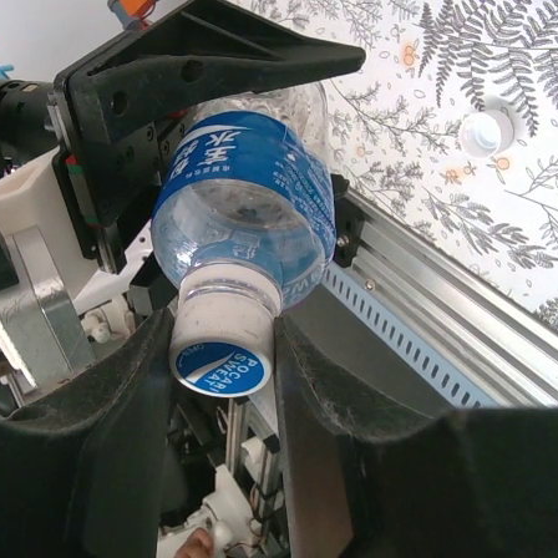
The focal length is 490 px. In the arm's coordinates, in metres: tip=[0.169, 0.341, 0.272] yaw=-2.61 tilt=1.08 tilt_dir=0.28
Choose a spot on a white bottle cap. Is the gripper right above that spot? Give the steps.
White bottle cap: at (222, 339)
Going straight down, the gripper lands at: (286, 296)
Offset right in the image ≈ 0.019 m (measured parallel to the ground, though from here the point appears left of the landing spot)
Offset up in the image ≈ 0.014 m (measured parallel to the ground, though from here the point appears below the landing spot)
Image right, in the arm's axes = (cos(yaw), sin(yaw)) = (cos(-2.61), sin(-2.61)) = (-0.862, -0.507)
Image up, in the arm's axes = (-sin(yaw), cos(yaw)) = (0.507, -0.862)
Move = offset right × image right + offset up × image up = 0.019 × (-0.862, -0.507) + 0.014 × (0.507, -0.862) = (-0.009, -0.022) m
Target = tip + move = (0.169, 0.341) + (-0.009, -0.022) = (0.160, 0.319) m
Length of the move = √((-0.009)² + (-0.022)²) = 0.024 m
Lined up (within 0.02 m)? 0.024 ≥ 0.02, so no
